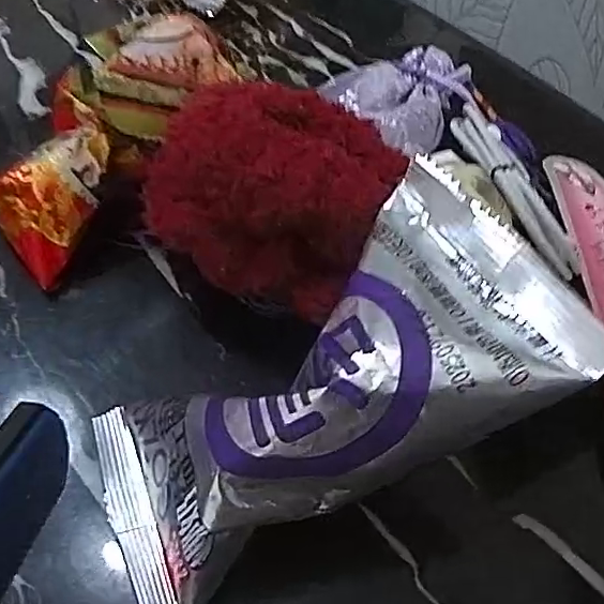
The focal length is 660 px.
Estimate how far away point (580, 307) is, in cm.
12.7
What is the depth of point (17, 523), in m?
0.085
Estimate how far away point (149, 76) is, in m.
0.200
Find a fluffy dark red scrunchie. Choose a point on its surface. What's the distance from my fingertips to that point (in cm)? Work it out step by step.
Where the fingertips would meet: pixel (330, 390), depth ≈ 13.1 cm
Fluffy dark red scrunchie: pixel (267, 182), depth ≈ 16.2 cm
Forward = object depth - fingertip depth = 16.2 - 13.1 = 3.1 cm
Right of the fingertips ≈ -1.6 cm
Down from the fingertips ≈ -4.4 cm
Straight-line distance = sqrt(forward^2 + right^2 + down^2) = sqrt(3.1^2 + (-1.6)^2 + (-4.4)^2) = 5.6 cm
